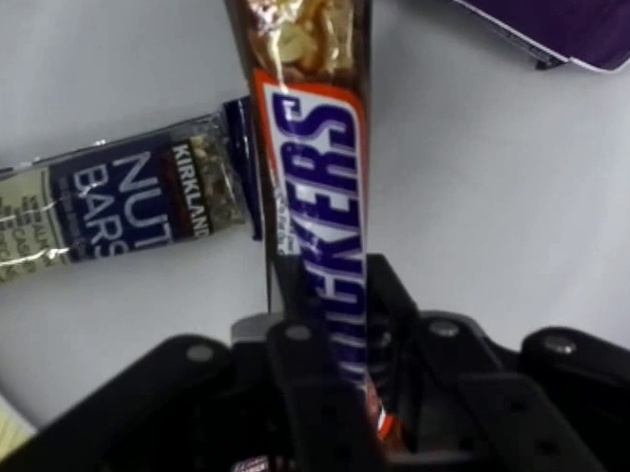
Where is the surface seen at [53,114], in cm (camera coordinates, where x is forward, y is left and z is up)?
(21.6, 8.5, 4.0)

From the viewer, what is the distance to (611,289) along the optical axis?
0.824ft

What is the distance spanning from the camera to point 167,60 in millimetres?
216

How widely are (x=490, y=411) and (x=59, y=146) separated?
6.64 inches

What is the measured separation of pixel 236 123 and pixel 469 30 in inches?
3.10

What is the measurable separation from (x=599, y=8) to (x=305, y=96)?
11.0 cm

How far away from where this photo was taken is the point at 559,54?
21.5 cm

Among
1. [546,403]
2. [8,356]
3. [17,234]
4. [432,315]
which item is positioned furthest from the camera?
[8,356]

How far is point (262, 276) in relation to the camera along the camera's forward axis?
0.238 metres

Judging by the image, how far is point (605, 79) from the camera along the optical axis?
234mm

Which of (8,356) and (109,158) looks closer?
(109,158)

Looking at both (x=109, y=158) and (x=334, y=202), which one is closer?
(x=334, y=202)

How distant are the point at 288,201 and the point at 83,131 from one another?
0.105m

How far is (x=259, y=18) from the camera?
0.438 feet

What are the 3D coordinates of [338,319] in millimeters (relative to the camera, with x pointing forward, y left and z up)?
(151, -5, -18)

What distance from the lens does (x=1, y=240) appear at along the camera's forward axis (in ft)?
0.648

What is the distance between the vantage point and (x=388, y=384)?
0.146 metres

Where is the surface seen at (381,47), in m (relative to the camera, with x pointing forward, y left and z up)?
(0.224, -0.020, 0.060)

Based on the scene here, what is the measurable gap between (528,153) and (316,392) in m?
0.160

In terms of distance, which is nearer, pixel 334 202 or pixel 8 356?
pixel 334 202

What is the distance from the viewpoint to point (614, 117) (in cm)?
23.8

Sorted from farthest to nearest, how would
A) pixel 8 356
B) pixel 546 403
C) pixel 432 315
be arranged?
pixel 8 356, pixel 432 315, pixel 546 403

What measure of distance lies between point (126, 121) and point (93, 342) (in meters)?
0.079
